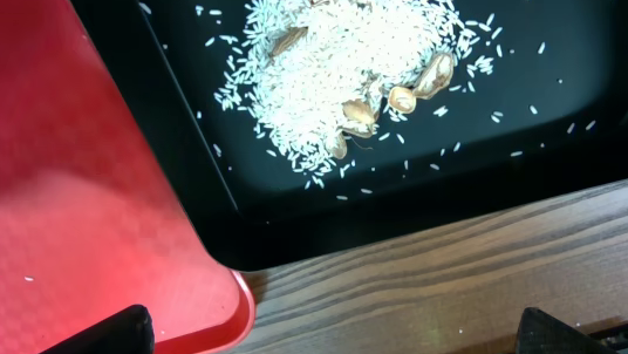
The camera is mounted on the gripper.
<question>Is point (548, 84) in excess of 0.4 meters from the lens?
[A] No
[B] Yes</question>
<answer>A</answer>
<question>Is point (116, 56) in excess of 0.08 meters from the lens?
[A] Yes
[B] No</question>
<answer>A</answer>
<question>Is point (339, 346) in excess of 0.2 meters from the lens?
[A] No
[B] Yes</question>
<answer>B</answer>
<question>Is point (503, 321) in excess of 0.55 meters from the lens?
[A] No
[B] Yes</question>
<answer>A</answer>
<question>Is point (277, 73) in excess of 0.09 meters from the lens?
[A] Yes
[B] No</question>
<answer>A</answer>
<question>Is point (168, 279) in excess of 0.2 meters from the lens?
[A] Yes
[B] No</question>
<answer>A</answer>
